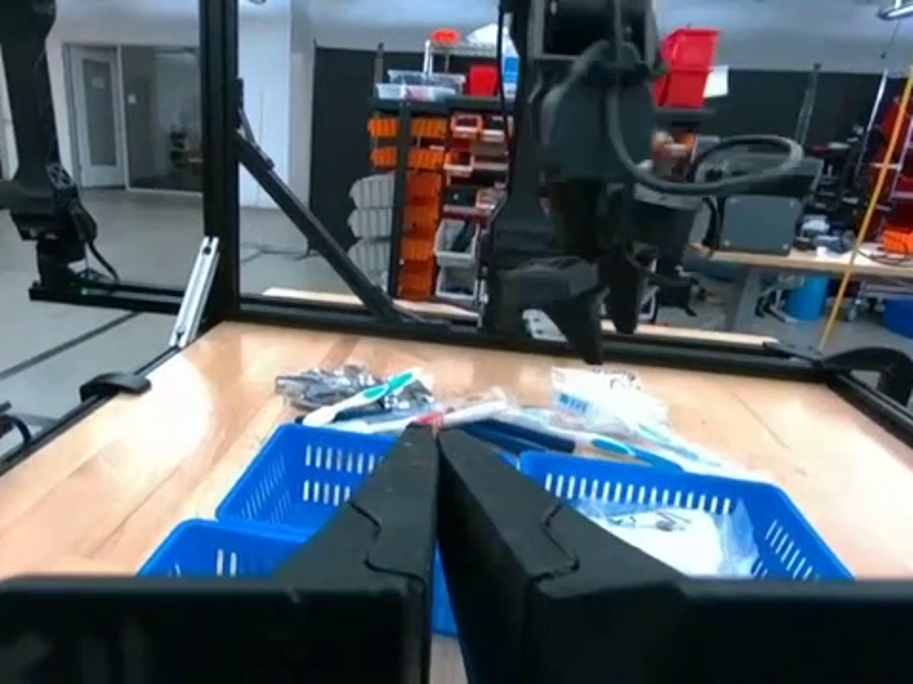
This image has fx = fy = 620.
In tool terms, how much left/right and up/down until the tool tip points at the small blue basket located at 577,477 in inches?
Right: 4.5 inches; down: 6.1 inches.
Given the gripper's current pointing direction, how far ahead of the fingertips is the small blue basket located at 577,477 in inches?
8.9 inches.
